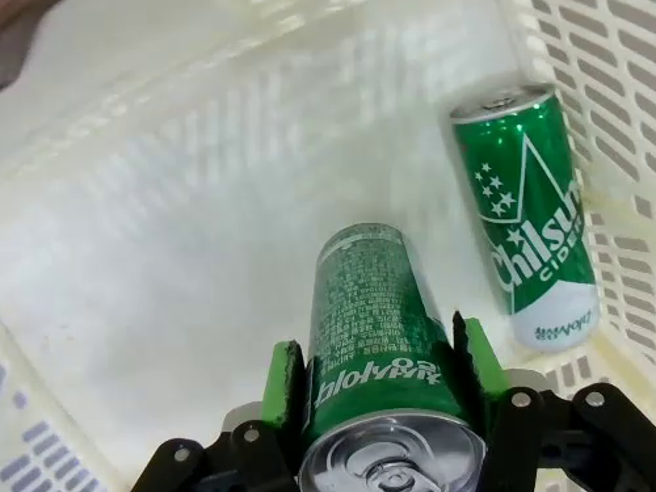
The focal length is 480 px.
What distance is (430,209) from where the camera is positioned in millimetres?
247

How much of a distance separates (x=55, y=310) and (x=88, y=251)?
0.169ft

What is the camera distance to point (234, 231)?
24.9 centimetres

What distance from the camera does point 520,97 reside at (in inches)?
7.84

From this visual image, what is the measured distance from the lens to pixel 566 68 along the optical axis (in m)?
0.18

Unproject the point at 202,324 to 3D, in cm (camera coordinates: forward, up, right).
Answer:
(26.9, -4.6, -7.3)

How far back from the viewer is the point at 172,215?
9.61 inches

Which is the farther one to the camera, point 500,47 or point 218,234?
point 218,234

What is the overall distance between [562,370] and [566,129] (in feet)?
0.50

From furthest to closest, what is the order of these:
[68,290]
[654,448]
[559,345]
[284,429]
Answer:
[68,290] → [559,345] → [284,429] → [654,448]

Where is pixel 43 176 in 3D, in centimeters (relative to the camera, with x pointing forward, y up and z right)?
(23.3, 3.7, -16.0)

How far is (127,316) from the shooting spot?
266 mm

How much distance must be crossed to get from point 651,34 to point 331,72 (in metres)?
0.15

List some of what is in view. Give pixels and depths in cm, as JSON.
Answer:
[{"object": "green can", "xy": [364, 312], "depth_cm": 15.4}, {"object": "Shopping basket", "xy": [135, 168], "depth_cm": 23.4}]

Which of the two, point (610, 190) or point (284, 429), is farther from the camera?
point (610, 190)

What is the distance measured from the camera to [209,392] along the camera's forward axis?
0.943 ft

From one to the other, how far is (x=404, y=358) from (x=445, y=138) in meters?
0.14

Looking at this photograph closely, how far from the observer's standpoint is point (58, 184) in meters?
0.23
